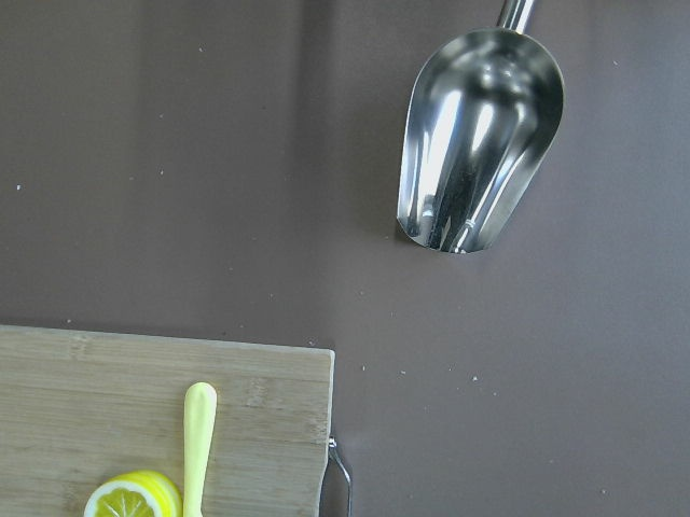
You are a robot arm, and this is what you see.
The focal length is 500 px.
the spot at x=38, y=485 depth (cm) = 36.4
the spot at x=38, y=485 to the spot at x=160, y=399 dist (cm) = 11.3
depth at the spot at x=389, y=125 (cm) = 36.2
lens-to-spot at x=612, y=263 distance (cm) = 35.2
